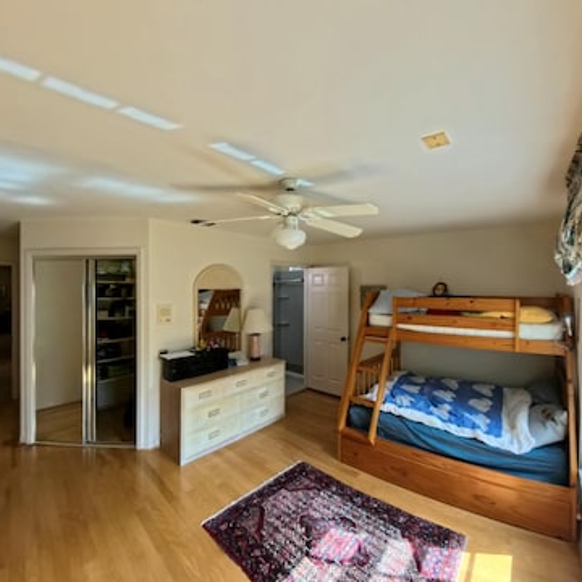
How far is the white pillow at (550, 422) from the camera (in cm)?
238.9
